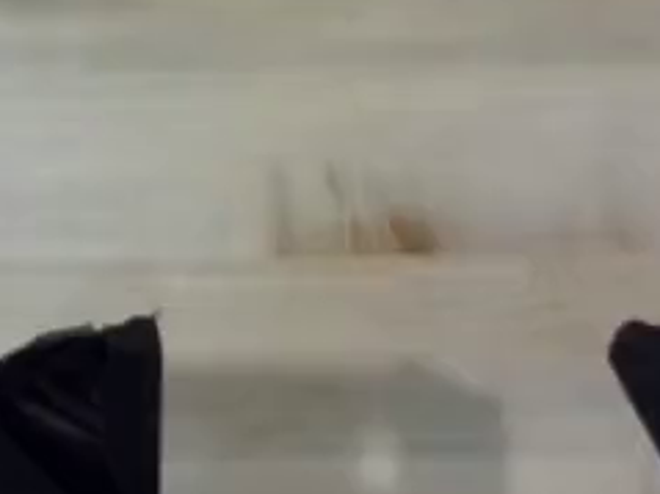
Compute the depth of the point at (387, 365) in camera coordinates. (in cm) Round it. 46 centimeters
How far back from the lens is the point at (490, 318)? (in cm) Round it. 47 centimeters
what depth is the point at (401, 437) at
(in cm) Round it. 45 centimeters
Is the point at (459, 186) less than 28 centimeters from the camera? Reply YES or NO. NO
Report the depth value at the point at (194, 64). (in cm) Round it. 47 centimeters
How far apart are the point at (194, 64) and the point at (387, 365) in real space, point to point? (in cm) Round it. 16 centimeters
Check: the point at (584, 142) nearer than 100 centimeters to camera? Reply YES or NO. YES
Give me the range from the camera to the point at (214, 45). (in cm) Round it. 47 centimeters
